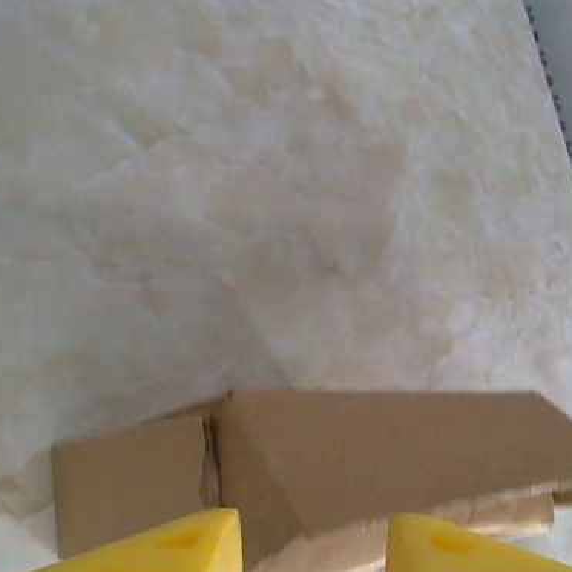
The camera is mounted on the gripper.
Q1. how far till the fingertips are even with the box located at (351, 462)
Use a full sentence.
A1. The gripper's remaining advance to be level with the box located at (351, 462) is 5.8 cm.

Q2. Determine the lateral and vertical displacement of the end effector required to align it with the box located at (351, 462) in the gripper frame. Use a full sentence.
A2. The in-plane displacement from the gripper axis to the box located at (351, 462) amounts to 1.0 cm to the right and 3.2 cm down.

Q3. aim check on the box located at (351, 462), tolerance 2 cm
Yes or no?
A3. no

